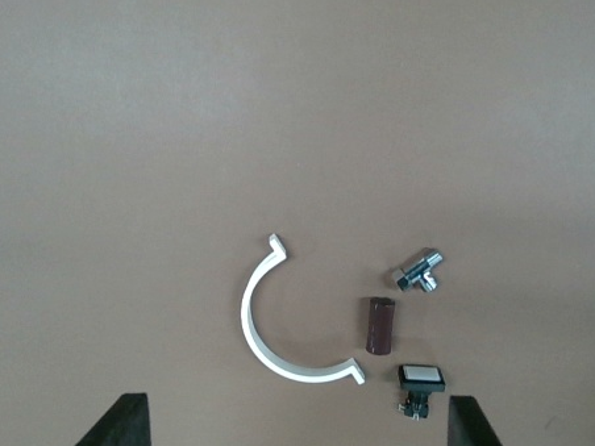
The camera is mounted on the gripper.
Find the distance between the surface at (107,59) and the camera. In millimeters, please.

559mm

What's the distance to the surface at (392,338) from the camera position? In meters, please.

0.596m

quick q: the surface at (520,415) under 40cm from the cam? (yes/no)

No

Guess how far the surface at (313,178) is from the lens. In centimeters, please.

57.0cm

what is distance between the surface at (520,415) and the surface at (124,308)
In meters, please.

0.495m

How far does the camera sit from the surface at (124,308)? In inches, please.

23.8in

